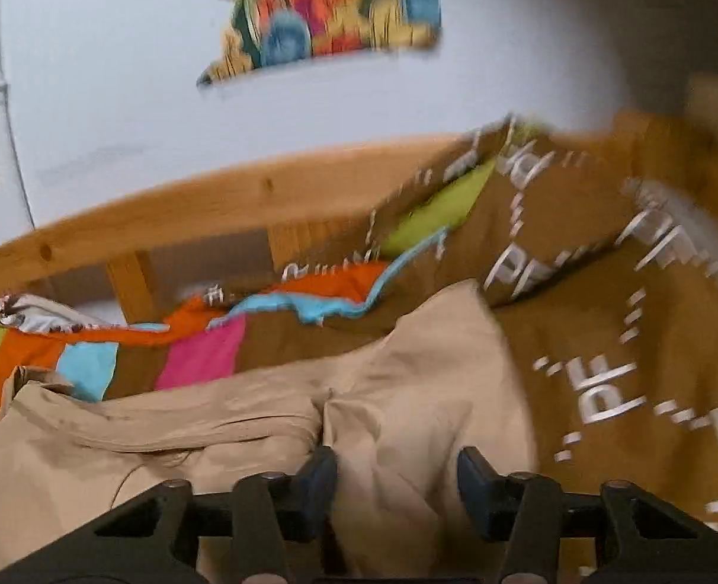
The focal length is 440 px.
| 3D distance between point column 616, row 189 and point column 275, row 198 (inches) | 10.7 |
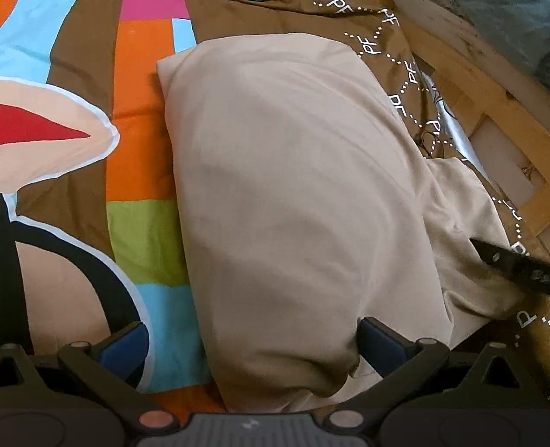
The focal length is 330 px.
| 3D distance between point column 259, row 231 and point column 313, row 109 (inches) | 3.5 |
